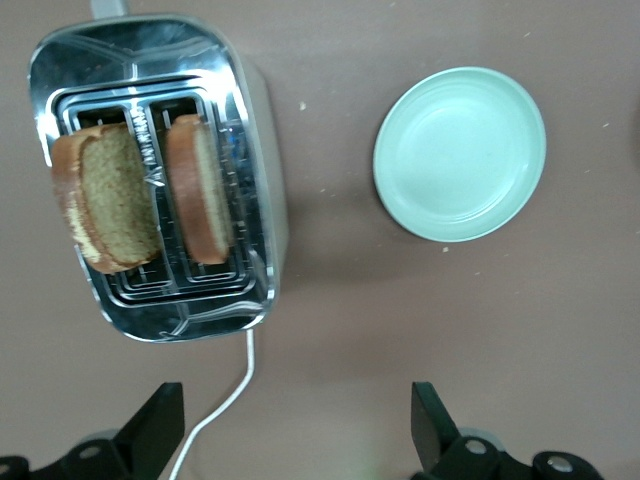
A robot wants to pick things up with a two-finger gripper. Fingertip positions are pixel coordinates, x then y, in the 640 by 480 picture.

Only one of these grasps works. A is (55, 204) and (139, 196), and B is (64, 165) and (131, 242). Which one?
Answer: A

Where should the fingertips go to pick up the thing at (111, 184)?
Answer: [[54, 208], [143, 200]]

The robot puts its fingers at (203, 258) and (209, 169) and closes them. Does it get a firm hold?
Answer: No

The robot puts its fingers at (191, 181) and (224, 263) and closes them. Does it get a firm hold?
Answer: No

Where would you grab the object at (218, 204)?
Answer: [[170, 196], [231, 188]]

